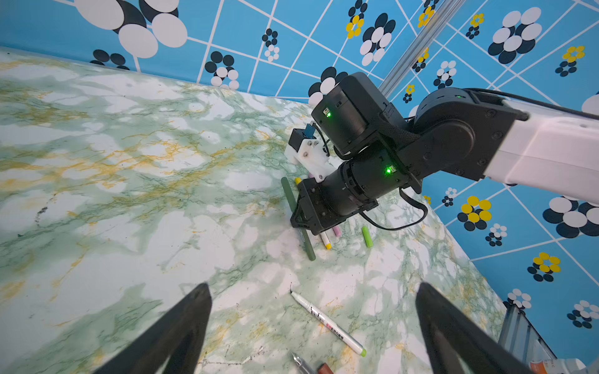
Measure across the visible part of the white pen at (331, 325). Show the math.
Actual size ≈ 13.0 cm
Edges: (290, 290), (365, 354)
Size in the image = √((365 − 290)² + (354 − 290)²) = 99 px
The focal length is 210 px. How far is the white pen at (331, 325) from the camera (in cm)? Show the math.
Distance from the camera = focal length × actual size / size in the image = 210 × 13.0 / 99 = 27.6 cm
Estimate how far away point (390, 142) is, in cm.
21.3
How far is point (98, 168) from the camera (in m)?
0.264
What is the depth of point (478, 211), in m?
0.621
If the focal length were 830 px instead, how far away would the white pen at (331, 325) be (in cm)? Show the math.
Distance from the camera = focal length × actual size / size in the image = 830 × 13.0 / 99 = 109.0 cm
